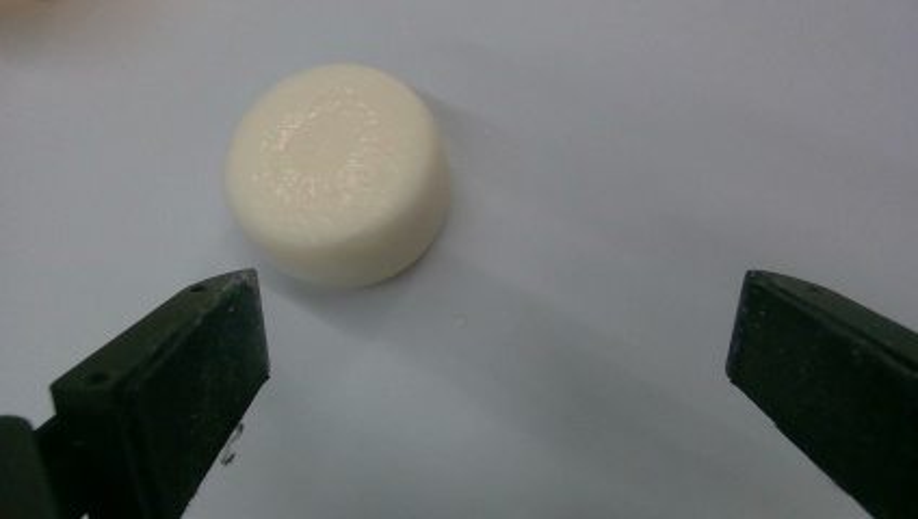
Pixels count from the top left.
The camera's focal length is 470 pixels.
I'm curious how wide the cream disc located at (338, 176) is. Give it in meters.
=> The real width of the cream disc located at (338, 176) is roughly 0.066m.
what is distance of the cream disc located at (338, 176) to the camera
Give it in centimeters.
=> The depth of the cream disc located at (338, 176) is 12.8cm.
